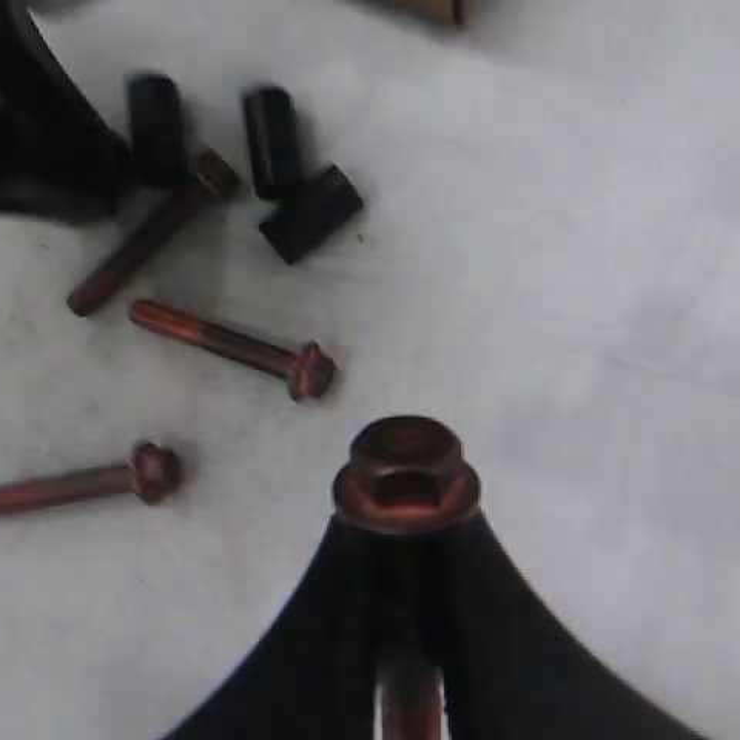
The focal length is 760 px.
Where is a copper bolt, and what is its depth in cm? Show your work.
Pixel: (153, 474)
Endpoints: (3, 486), (181, 471)
Size in the image = √((181 − 3)² + (486 − 471)²) = 179 px
Actual size ≈ 6.2 cm
Distance = focal length × actual size ÷ size in the image = 760 × 6.2 ÷ 179 = 26.3 cm
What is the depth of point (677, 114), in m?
0.267
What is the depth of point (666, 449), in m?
0.253
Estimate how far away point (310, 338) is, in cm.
26.8
